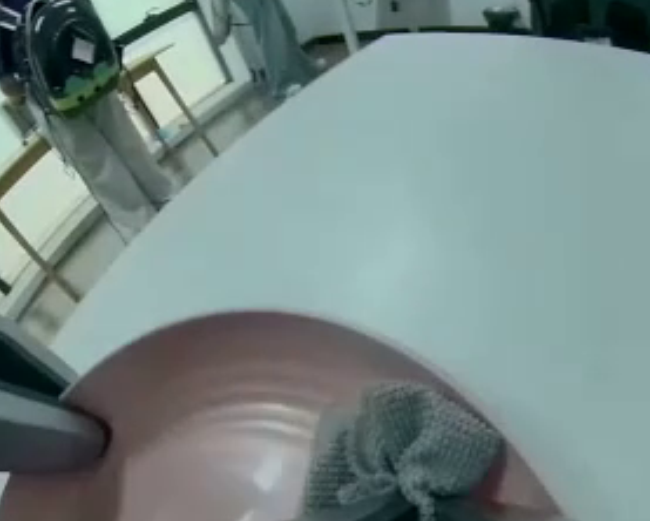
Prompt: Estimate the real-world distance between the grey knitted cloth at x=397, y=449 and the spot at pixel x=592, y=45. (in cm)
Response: 48.1 cm

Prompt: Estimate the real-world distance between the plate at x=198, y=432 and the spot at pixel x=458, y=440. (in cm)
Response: 11.8 cm

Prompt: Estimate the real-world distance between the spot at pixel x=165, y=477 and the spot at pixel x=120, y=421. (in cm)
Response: 3.4 cm

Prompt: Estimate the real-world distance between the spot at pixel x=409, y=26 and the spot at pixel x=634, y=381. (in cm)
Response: 362.0 cm

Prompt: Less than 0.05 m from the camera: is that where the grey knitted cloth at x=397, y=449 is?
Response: no

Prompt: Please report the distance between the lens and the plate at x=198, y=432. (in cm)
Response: 15.4 cm

